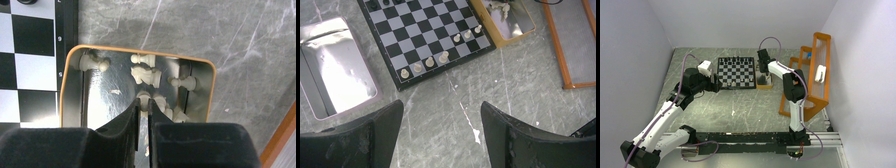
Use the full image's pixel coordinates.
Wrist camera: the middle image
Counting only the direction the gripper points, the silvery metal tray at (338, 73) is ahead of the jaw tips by 14.9 cm.
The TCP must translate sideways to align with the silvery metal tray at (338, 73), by 24.1 cm left.
